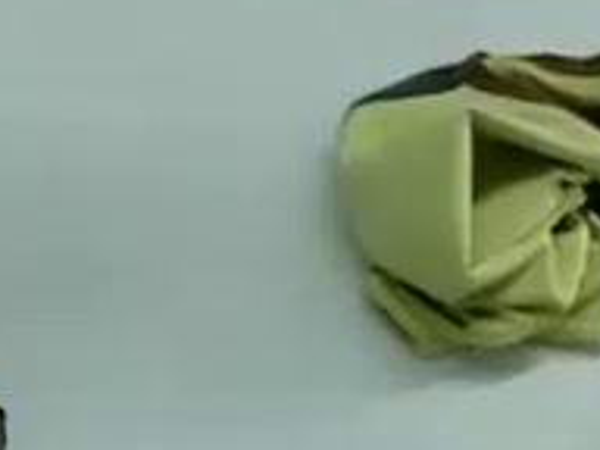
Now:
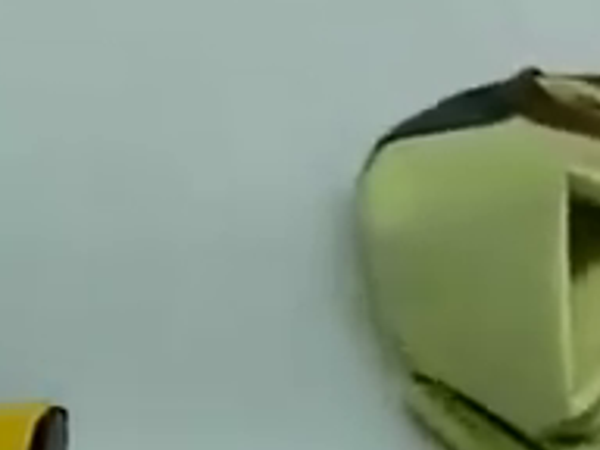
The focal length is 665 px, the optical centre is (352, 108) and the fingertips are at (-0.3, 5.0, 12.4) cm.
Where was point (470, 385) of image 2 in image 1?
[408, 274]
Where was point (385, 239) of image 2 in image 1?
[350, 171]
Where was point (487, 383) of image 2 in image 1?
[420, 272]
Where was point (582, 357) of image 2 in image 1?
[490, 249]
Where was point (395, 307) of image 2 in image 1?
[358, 223]
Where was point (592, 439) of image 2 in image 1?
[499, 315]
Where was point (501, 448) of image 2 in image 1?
[431, 320]
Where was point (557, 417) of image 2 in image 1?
[464, 289]
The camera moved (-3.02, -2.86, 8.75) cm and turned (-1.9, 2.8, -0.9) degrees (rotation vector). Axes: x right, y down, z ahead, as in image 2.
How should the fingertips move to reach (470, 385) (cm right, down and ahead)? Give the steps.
In image 1: (408, 274)
Lens distortion: too large to triangulate
Depth by eye ≈ 20.1 cm
Right of the camera ≈ 3.8 cm
Down from the camera ≈ 9.1 cm
From the fingertips = (right, down, depth) − fingertips = (3.8, 9.1, 20.1) − (-0.3, 5.0, 12.4) = (4.1, 4.1, 7.7) cm
Is that point where the fingertips would close? no
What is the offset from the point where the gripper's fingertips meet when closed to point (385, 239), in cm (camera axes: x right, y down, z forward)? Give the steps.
In image 1: (350, 171)
Lens distortion: small
Corrected for the turn = (350, 171) rotated by (1.9, -2.8, 0.9) degrees = (317, 149)
Disparity in y = 149 − 239 = -90 px
Pixels from centre = 149 − 108 = 41 px
Depth = (focal length × move down − pixels from centre × move ahead) / disparity = (665 × (-2.86) − 41 × 8.75) / (-90) = (-1901.9 − 358.75) / (-90) = -2260.65 / (-90) = 25.1 cm
Right of the camera = (x − centre x) × depth / focal length = (385 − 352) × 25.1 / 665 = 1.2 cm
Down from the camera = (y − centre y) × depth / focal length = (239 − 108) × 25.1 / 665 = 4.9 cm
From the fingertips = (right, down, depth) − fingertips = (1.2, 4.9, 25.1) − (-0.3, 5.0, 12.4) = (1.5, -0.1, 12.7) cm
Is that point where the fingertips would close? no
